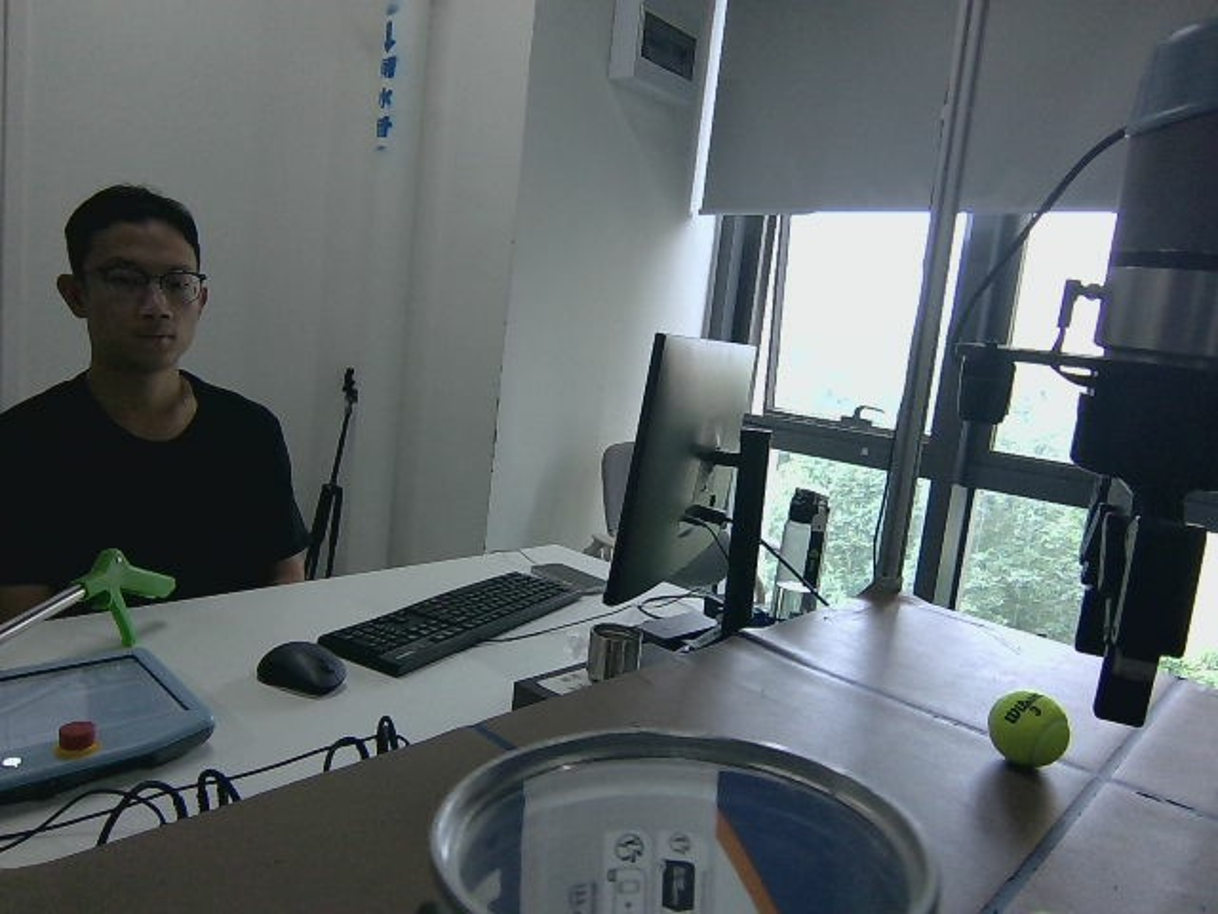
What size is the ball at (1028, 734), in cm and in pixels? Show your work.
True size ≈ 6.4 cm
Edges: (1028, 692), (1028, 766)
Size in pixels = 766 - 692 = 74 px
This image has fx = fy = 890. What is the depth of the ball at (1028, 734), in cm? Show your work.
Distance = focal length * true size / size in pixels = 890 * 6.4 / 74 = 77.0 cm
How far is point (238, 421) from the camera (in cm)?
144.7
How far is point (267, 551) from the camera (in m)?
1.45
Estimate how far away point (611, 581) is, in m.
1.00
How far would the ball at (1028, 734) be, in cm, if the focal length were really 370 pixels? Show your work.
Distance = focal length * true size / size in pixels = 370 * 6.4 / 74 = 32.0 cm
